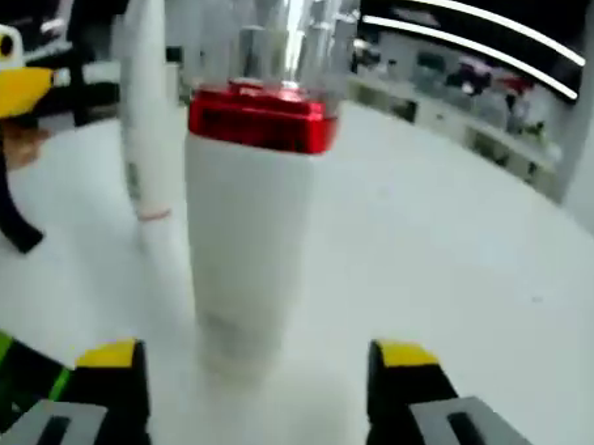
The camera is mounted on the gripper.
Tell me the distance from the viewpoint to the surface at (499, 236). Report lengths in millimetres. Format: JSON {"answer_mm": 306}
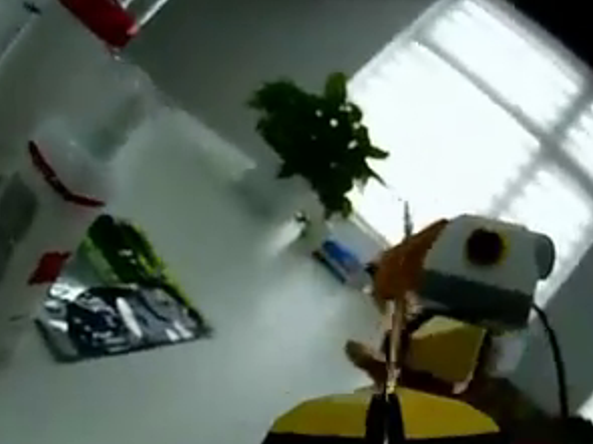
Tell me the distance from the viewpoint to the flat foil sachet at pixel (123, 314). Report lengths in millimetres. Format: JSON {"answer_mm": 232}
